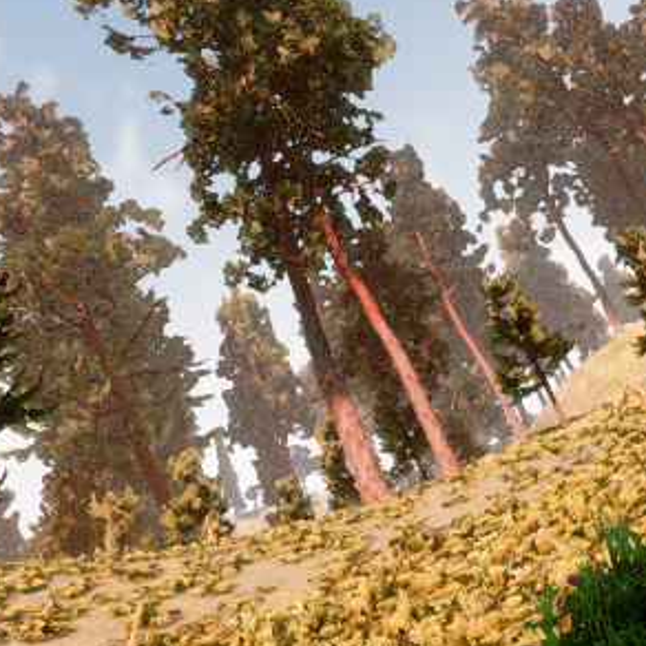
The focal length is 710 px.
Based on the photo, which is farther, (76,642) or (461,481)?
(461,481)

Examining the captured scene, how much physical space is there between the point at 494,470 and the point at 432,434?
12143 millimetres

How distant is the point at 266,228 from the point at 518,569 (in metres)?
25.0

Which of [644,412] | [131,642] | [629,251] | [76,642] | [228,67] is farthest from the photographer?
[228,67]

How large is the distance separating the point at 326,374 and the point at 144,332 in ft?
146

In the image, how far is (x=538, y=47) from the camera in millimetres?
66485

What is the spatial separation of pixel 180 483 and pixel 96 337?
32.6 metres

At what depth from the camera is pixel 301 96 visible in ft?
121

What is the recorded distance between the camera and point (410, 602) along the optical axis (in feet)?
33.4

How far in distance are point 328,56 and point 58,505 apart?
4481cm

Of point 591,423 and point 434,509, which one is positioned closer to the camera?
point 434,509

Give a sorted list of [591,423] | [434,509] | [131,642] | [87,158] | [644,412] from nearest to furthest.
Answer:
[131,642] → [434,509] → [644,412] → [591,423] → [87,158]

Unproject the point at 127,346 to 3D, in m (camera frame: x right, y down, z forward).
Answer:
(-16.62, 1.73, 66.16)

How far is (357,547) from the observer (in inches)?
556

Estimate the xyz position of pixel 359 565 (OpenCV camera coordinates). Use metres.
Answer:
(0.75, 4.27, 13.05)

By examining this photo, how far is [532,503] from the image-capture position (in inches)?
458

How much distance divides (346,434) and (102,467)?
44006 mm

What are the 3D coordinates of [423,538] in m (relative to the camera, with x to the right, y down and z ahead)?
(1.93, 3.92, 13.22)

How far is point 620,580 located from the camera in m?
3.81

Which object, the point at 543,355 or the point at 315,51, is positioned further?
the point at 315,51

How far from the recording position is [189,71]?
3257 centimetres

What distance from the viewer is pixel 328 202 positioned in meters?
37.8

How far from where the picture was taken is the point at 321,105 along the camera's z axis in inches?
1391
